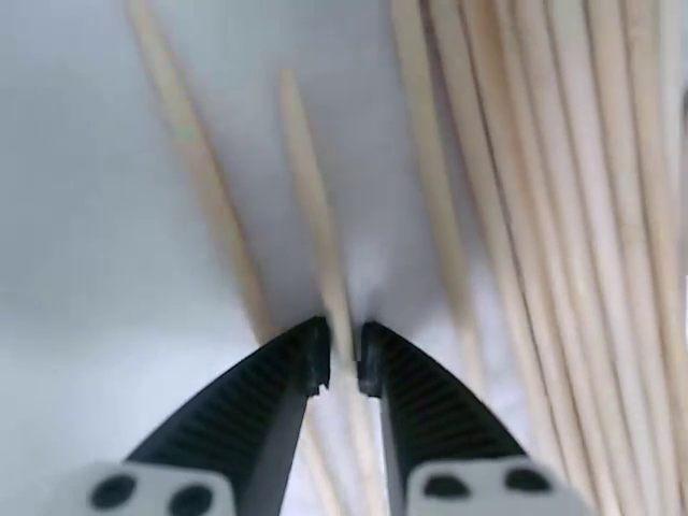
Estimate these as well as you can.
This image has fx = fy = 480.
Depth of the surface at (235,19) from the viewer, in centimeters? Looks like 11.2 cm.
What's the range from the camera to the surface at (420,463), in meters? It's 0.084 m away.
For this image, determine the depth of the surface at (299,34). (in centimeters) 11.6 cm from the camera.
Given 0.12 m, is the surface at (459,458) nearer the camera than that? yes
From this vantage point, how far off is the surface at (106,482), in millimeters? The surface at (106,482) sits about 76 mm away.
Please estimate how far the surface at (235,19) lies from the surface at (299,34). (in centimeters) Roughly 1.5 cm in a straight line.
